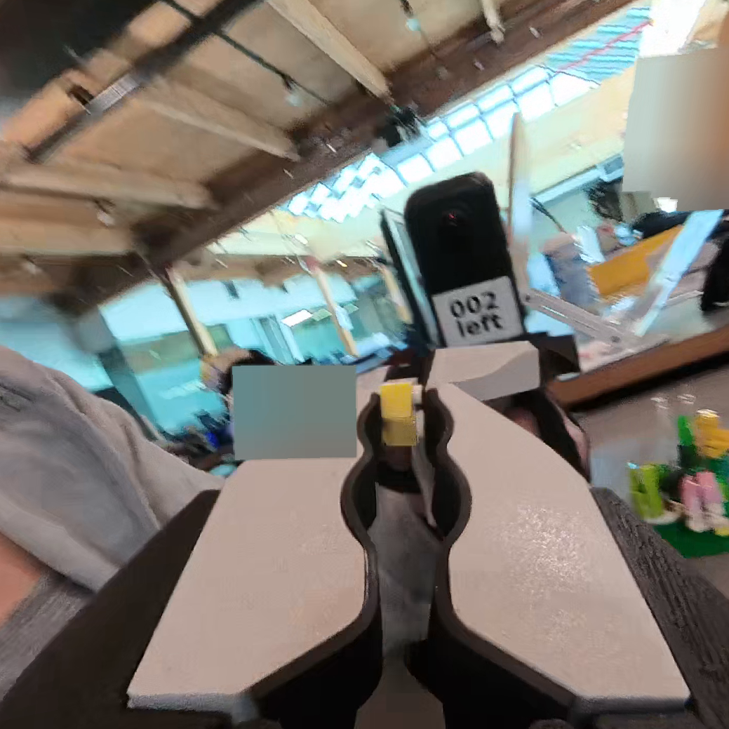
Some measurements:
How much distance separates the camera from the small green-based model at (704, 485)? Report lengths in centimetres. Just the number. 32.1
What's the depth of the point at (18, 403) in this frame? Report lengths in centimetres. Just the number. 34.9
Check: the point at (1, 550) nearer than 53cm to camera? Yes.
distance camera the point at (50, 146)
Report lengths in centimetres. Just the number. 417.4
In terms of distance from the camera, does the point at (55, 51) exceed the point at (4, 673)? Yes.
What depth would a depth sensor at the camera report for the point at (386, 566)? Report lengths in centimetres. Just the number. 34.9
